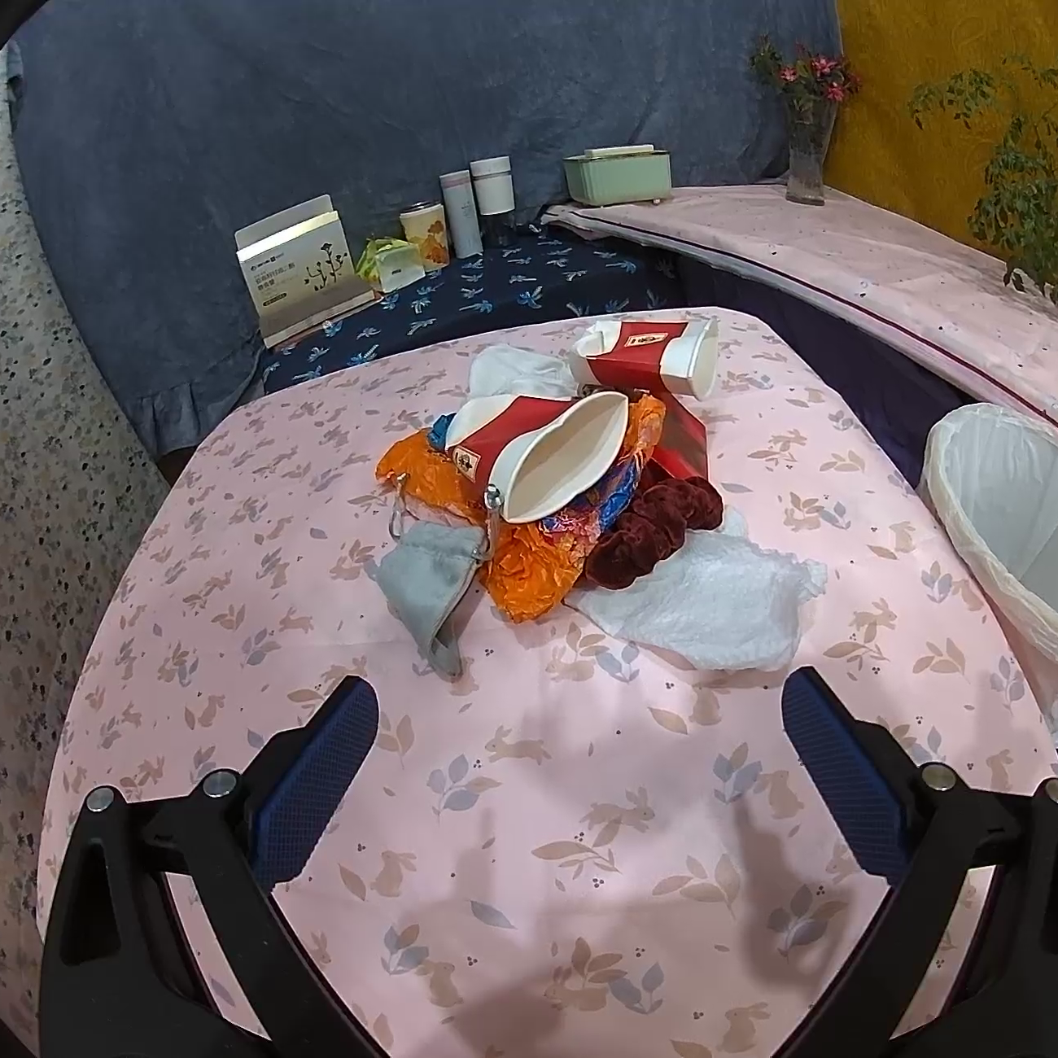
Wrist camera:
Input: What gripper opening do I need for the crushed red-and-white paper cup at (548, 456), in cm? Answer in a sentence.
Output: The real-world width of the crushed red-and-white paper cup at (548, 456) is close to 8.7 cm.
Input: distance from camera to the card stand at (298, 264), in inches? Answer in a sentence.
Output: The card stand at (298, 264) lies at roughly 29.1 in from the camera.
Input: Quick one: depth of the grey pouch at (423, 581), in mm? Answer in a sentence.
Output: Measured from the camera, the grey pouch at (423, 581) is 264 mm away.
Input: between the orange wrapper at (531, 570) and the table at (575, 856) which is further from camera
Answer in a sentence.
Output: Depth comparison of the orange wrapper at (531, 570) and the table at (575, 856): the farther is the orange wrapper.
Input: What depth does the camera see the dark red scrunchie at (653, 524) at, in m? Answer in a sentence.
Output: The dark red scrunchie at (653, 524) sits 0.234 m from the camera.
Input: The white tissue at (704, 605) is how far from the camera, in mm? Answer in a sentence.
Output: From the viewpoint of this photo, the white tissue at (704, 605) is 230 mm away.
